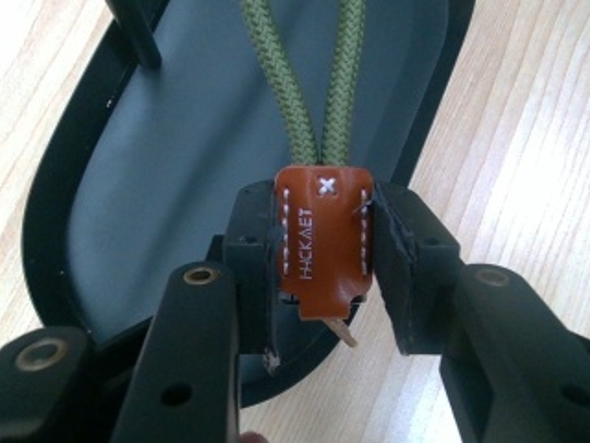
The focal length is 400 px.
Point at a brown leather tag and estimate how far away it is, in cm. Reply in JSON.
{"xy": [323, 192], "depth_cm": 10.3}
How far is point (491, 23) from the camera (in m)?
0.229
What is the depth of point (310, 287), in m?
0.106
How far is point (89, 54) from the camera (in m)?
0.208
